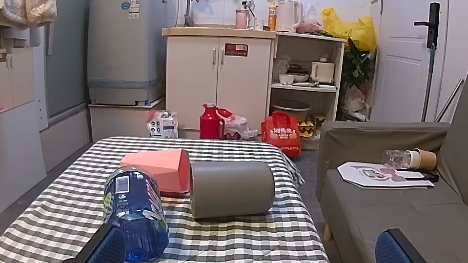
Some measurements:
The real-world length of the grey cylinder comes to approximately 102 mm.
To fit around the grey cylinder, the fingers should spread 67 mm.
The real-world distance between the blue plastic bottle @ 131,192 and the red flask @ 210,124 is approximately 1394 mm.
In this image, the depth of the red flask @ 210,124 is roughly 1677 mm.
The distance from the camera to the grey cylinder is 352 mm.
